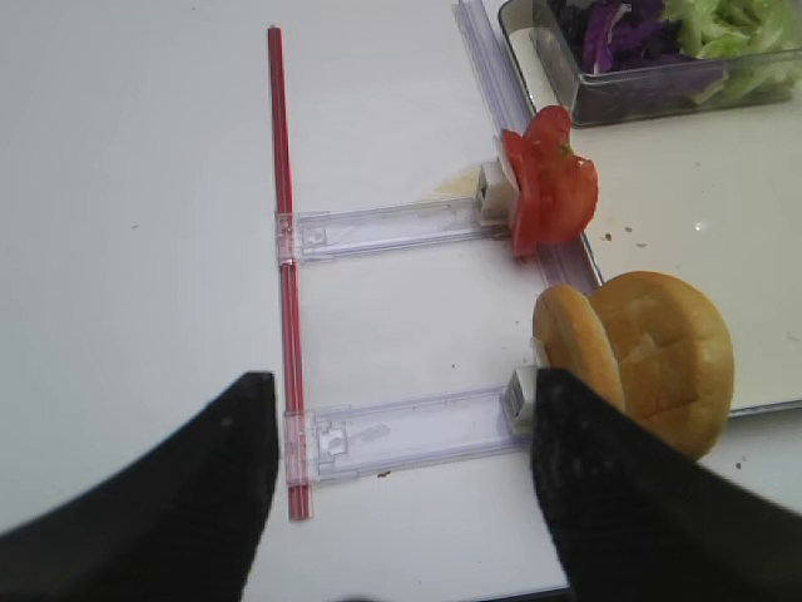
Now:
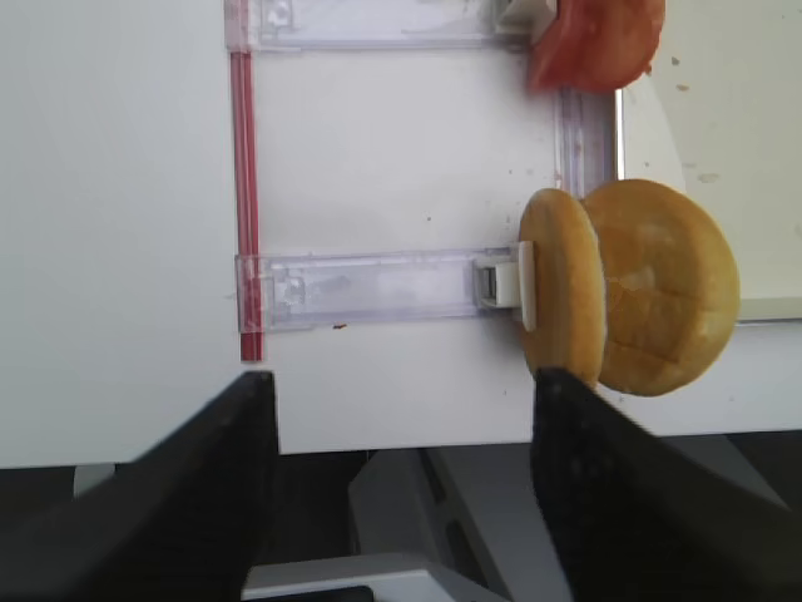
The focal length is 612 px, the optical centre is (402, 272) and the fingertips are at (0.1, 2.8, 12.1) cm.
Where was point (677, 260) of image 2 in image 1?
[663, 312]
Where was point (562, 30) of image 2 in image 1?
[524, 197]
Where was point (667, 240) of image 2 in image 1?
[650, 303]
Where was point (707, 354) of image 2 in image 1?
[720, 381]
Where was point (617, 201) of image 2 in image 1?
[605, 299]
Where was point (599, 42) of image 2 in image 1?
[557, 206]
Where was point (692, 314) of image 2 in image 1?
[691, 347]
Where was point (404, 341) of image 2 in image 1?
[447, 482]
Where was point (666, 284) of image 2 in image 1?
[662, 337]
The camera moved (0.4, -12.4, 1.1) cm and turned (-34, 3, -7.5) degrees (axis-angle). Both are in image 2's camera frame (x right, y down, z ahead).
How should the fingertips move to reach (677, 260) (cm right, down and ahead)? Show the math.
Same point in image 1: (663, 312)
Lens distortion: small
Corrected for the turn = (663, 312) rotated by (34, -3, 7.5) degrees = (675, -41)
Disparity in y = -41 − 260 = -301 px
Pixels from centre = -41 − 272 = -313 px
Depth = (focal length × move down − pixels from centre × move ahead) ÷ disparity = (612 × (-12.4) − (-313) × 1.1) ÷ (-301) = (-7588.8 − (-344.3)) ÷ (-301) = -7244.5 ÷ (-301) = 24.1 cm
Right of the camera = (x − centre x) × depth ÷ focal length = (677 − 402) × 24.1 ÷ 612 = 10.8 cm
Down from the camera = (y − centre y) × depth ÷ focal length = (260 − 272) × 24.1 ÷ 612 = -0.5 cm
From the fingertips = (right, down, depth) − fingertips = (10.8, -0.5, 24.1) − (0.1, 2.8, 12.1) = (10.7, -3.3, 12.0) cm
Would closing now pinch that exact spot? no
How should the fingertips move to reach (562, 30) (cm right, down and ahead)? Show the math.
Same point in image 1: (524, 197)
Lens distortion: small
Corrected for the turn = (524, 197) rotated by (34, -3, 7.5) degrees = (562, -232)
Disparity in y = -232 − 30 = -262 px
Pixels from centre = -232 − 272 = -504 px
Depth = (focal length × move down − pixels from centre × move ahead) ÷ disparity = (612 × (-12.4) − (-504) × 1.1) ÷ (-262) = (-7588.8 − (-554.4)) ÷ (-262) = -7034.4 ÷ (-262) = 26.8 cm
Right of the camera ≈ 6.9 cm
Down from the camera ≈ -10.5 cm
From the fingertips = (right, down, depth) − fingertips = (6.9, -10.5, 26.8) − (0.1, 2.8, 12.1) = (6.8, -13.3, 14.7) cm
Would closing now pinch that exact spot? no
